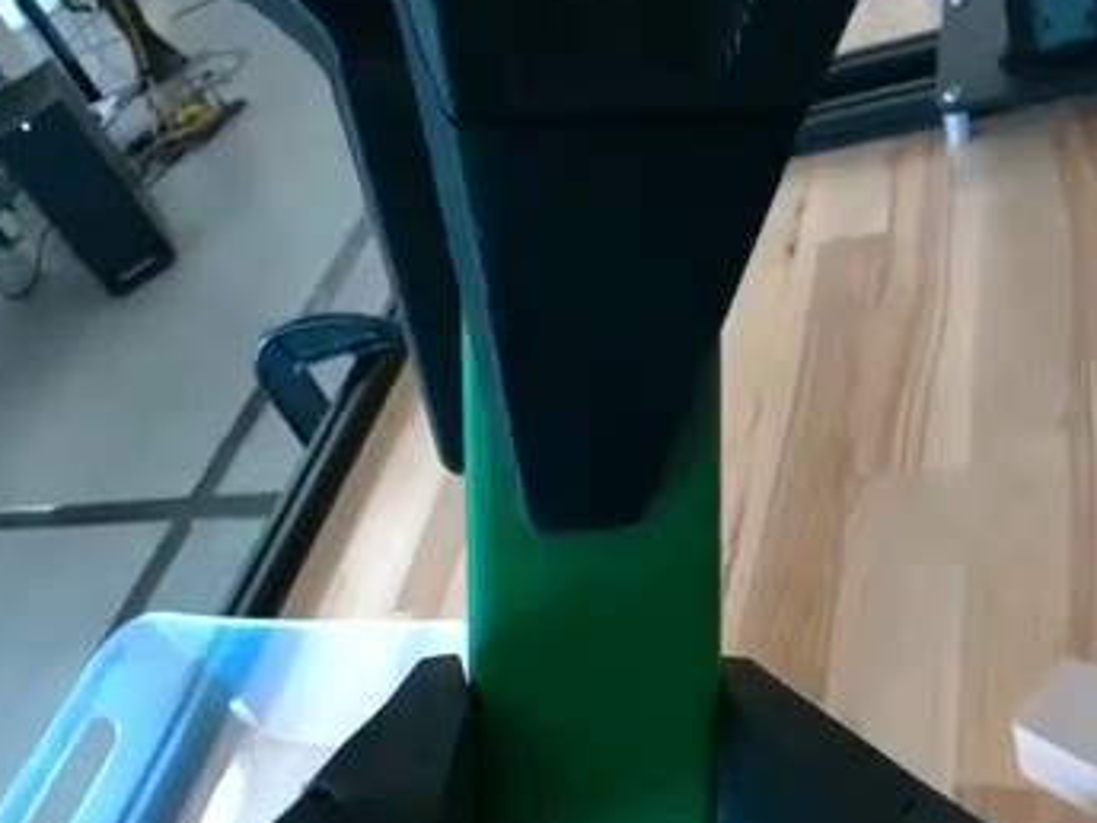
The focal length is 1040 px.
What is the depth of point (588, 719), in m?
0.098
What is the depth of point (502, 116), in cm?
6.7
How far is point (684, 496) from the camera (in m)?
0.095
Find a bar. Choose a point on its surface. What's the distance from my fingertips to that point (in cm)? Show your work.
Where the fingertips would meet: pixel (590, 717), depth ≈ 11.0 cm
Bar: pixel (585, 751), depth ≈ 9.8 cm
Ahead = object depth - fingertip depth = 9.8 - 11.0 = -1.2 cm
Right of the fingertips ≈ -0.2 cm
Down from the fingertips ≈ 0.1 cm
Straight-line distance = sqrt(ahead^2 + right^2 + down^2) = sqrt((-1.2)^2 + (-0.2)^2 + 0.1^2) = 1.2 cm
